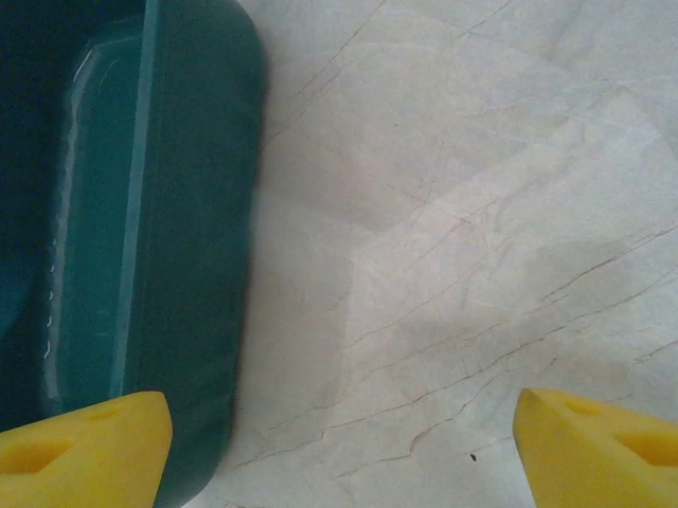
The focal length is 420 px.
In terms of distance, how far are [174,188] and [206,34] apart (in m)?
0.051

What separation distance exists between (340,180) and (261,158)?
0.131ft

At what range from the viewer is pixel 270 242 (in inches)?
6.76

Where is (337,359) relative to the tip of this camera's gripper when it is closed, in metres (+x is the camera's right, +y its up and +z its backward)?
(0.000, -0.004, -0.063)

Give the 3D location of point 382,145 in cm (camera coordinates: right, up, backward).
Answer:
(1.8, 4.0, -15.0)

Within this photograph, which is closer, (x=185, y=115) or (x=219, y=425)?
(x=185, y=115)

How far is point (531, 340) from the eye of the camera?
0.410ft

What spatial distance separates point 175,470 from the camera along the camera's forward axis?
13.6 cm

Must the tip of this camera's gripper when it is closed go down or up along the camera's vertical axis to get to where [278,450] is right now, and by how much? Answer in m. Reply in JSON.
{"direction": "down", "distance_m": 0.043}

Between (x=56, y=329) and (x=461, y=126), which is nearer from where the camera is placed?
(x=461, y=126)

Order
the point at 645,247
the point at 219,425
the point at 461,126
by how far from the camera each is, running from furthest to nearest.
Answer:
the point at 219,425
the point at 461,126
the point at 645,247

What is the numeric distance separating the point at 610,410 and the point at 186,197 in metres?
0.120

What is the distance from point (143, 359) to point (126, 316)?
0.015 m

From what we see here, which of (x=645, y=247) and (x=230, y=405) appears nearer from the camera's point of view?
(x=645, y=247)

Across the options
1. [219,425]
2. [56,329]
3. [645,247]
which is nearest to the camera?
[645,247]

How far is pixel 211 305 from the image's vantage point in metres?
0.148

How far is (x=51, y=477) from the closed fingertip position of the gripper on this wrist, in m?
0.054

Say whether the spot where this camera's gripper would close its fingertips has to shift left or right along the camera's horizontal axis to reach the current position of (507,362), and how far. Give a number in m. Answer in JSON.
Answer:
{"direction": "right", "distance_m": 0.052}

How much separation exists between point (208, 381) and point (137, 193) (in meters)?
0.075

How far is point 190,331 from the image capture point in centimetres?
13.7

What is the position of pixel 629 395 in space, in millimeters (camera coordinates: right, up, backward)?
(81, -38, -113)

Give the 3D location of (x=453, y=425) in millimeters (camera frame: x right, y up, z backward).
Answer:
(39, -55, -135)

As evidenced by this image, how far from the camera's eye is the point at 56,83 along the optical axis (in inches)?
8.82

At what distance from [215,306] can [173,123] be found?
6.5 centimetres

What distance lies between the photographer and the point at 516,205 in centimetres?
12.8

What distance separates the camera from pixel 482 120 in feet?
0.440

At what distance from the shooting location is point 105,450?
0.069 m
